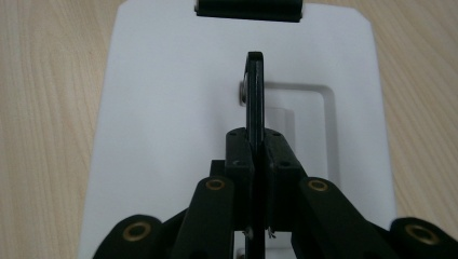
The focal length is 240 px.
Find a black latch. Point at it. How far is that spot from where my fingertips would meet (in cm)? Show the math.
Where the fingertips would meet: at (247, 147), depth ≈ 11.2 cm
Black latch: at (268, 10), depth ≈ 14.1 cm
Forward = object depth − fingertip depth = 14.1 − 11.2 = 2.9 cm
Right of the fingertips ≈ 1.5 cm
Down from the fingertips ≈ -8.1 cm
Total distance = √(forward² + right² + down²) = √(2.9² + 1.5² + (-8.1)²) = 8.7 cm
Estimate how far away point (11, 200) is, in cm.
15.3
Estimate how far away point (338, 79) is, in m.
0.148
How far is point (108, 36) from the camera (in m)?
0.179
